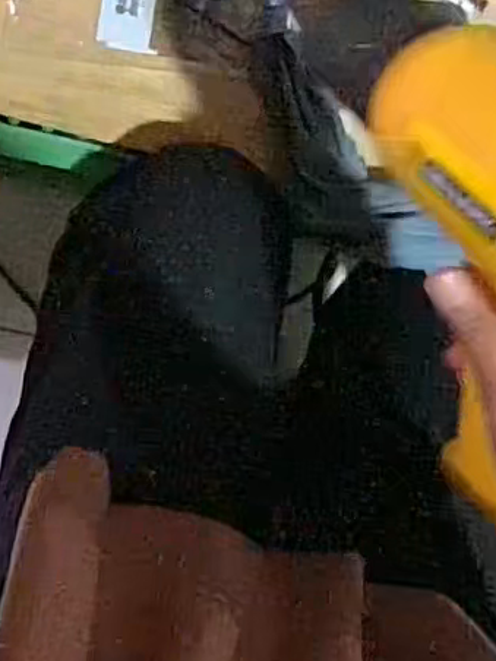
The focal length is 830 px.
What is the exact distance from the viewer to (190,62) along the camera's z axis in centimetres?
53.9

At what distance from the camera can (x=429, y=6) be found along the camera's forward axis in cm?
56.5

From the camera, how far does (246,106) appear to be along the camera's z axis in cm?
53.8

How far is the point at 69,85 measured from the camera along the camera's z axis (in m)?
0.541

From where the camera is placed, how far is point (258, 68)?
534mm

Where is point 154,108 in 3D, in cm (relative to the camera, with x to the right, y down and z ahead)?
(-6.4, -15.2, 54.6)

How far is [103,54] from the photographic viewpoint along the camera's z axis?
0.536 metres

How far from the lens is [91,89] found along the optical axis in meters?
0.543

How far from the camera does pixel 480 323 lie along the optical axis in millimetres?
310

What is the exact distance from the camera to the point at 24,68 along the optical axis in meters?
0.533

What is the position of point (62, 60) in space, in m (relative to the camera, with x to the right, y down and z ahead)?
(-0.126, -0.183, 0.535)

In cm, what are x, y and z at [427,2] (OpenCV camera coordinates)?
(12.7, -23.4, 56.5)
